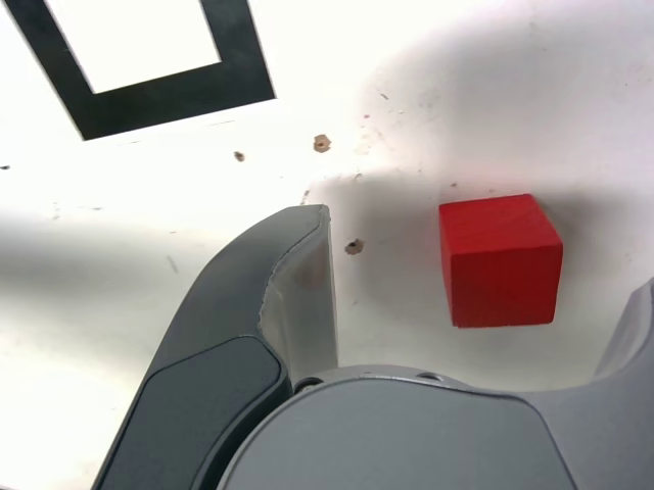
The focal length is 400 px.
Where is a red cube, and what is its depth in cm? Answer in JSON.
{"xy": [501, 260], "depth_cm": 14.3}
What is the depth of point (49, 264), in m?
0.236
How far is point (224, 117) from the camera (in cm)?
17.0
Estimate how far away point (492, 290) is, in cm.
15.0
